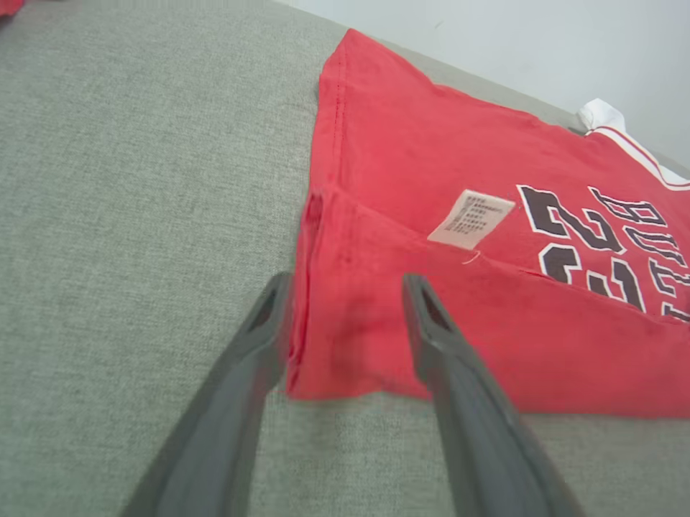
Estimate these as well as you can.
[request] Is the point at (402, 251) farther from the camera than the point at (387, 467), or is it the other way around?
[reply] The point at (402, 251)
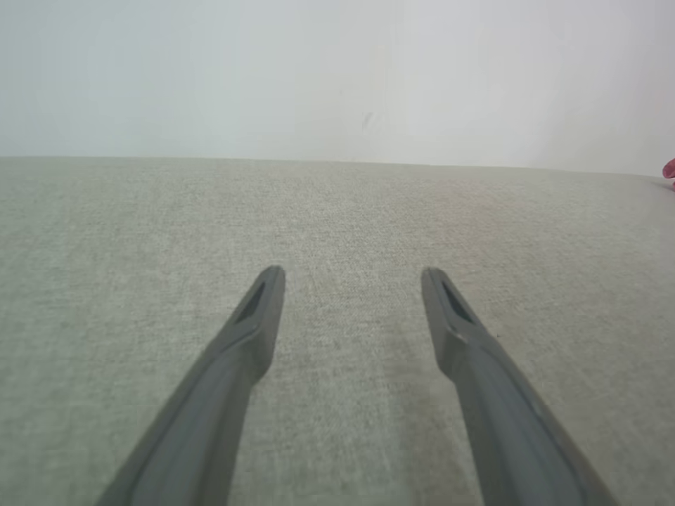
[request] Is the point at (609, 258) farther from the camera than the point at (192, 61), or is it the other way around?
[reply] The point at (192, 61)
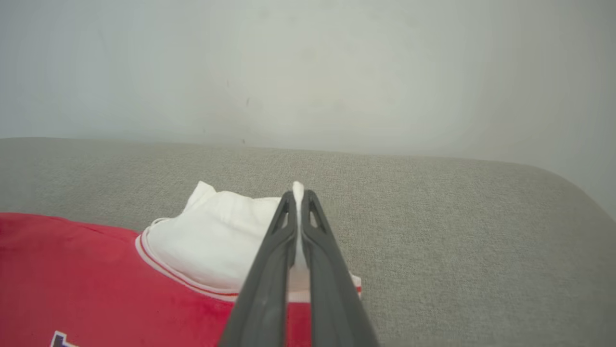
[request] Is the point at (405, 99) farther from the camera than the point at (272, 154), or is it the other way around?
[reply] The point at (405, 99)
